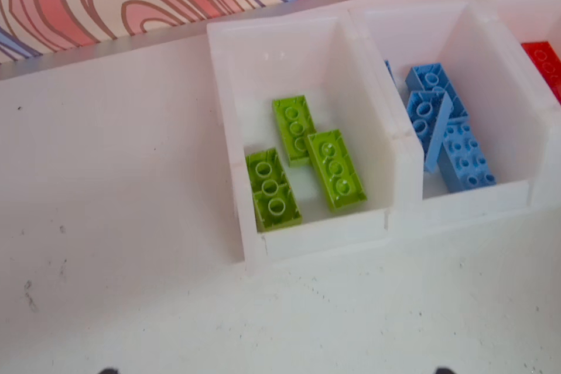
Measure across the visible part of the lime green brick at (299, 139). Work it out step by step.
True size: about 6.4 cm
Edge pixels: (288, 98), (306, 163)
Apparent size = sqrt((306 - 288)^2 + (163 - 98)^2) = 67 px
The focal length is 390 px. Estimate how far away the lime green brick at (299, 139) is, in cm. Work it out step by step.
Depth = focal length * true size / apparent size = 390 * 6.4 / 67 = 37.3 cm
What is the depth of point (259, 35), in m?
0.327
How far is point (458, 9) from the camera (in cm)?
35.5
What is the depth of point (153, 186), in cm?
33.5
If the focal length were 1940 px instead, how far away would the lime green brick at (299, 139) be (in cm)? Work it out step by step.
Depth = focal length * true size / apparent size = 1940 * 6.4 / 67 = 185.3 cm
